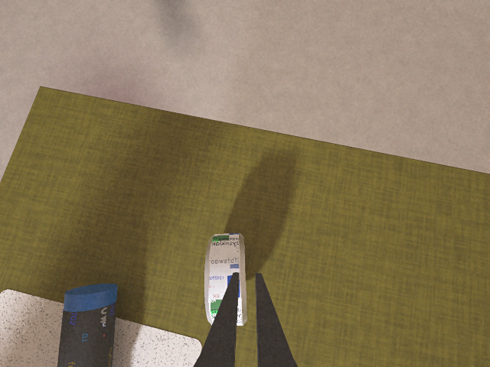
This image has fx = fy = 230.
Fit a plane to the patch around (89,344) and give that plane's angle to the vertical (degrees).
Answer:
54 deg
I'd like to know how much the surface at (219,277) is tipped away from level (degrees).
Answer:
10 deg
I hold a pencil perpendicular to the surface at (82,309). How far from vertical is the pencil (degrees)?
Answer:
14 deg
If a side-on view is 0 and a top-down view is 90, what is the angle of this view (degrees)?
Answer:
79 deg
